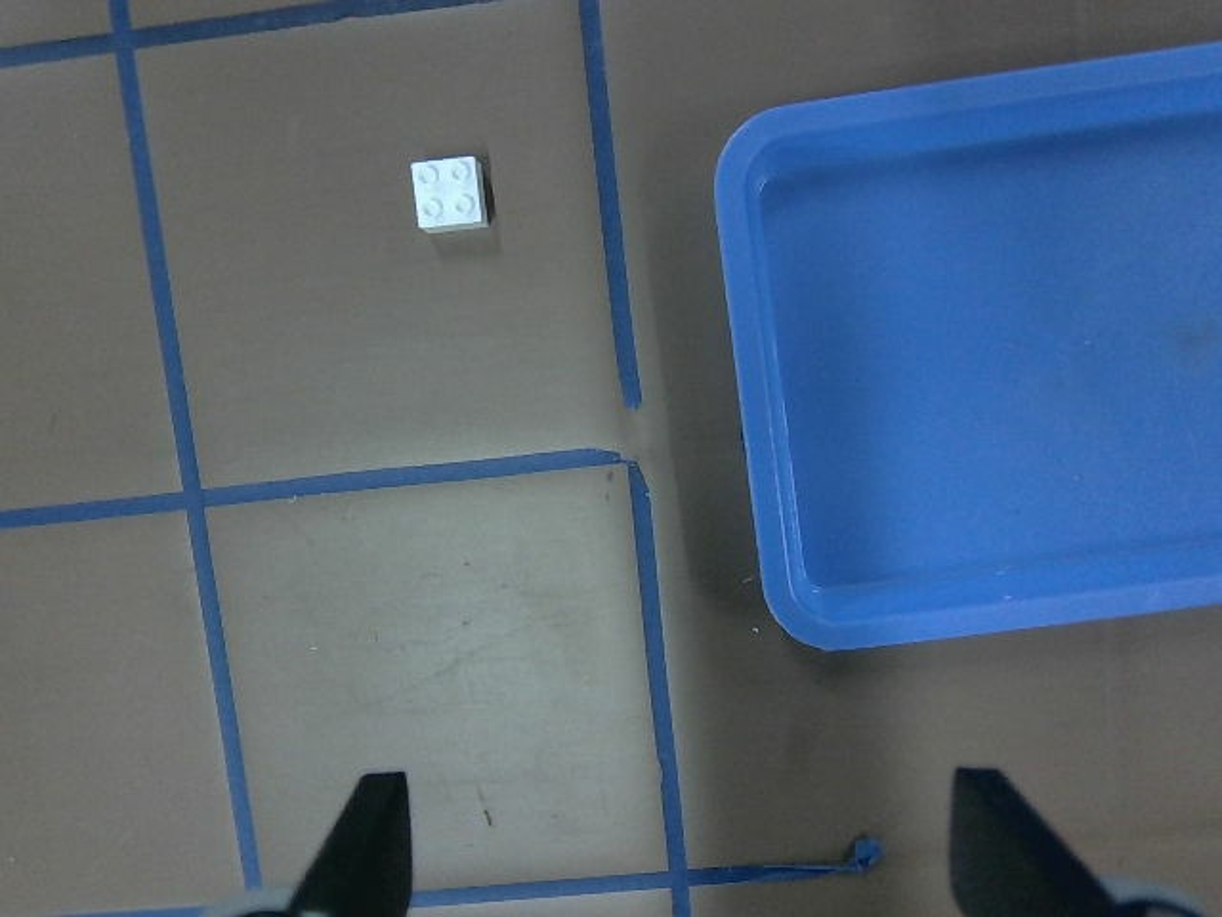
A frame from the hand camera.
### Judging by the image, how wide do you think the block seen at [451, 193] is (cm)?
~3.8 cm

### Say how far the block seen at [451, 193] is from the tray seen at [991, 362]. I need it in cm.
~28.8 cm

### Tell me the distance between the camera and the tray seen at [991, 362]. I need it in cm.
~45.5 cm

